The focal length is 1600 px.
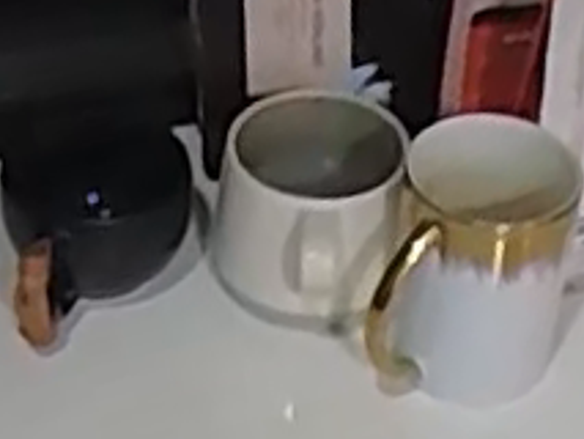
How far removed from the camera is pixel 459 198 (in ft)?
2.141

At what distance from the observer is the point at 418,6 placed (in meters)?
0.713

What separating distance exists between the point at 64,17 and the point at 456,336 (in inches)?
10.28

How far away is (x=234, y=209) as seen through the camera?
2.197ft

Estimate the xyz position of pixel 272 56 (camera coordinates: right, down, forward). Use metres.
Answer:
(-0.008, -0.073, 0.714)

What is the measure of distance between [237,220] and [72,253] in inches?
2.72

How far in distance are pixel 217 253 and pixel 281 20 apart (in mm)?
106

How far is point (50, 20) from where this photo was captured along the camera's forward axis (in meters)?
0.764

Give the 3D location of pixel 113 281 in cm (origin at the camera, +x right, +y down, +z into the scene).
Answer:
(-7.5, 2.6, 68.2)

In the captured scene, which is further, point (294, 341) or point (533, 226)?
point (294, 341)

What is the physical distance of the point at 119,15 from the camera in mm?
776

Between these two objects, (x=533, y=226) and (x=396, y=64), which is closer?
(x=533, y=226)

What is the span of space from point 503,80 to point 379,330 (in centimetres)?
14.9

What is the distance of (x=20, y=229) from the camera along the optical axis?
2.156 feet

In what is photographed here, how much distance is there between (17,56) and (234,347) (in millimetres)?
185

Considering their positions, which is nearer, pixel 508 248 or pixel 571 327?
pixel 508 248

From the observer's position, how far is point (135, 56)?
0.765m

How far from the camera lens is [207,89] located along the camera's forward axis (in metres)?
0.737

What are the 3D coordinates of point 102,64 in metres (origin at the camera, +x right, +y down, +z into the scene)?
(-0.090, -0.074, 0.767)

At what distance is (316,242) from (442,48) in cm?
13.2

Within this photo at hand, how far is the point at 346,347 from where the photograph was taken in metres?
0.685
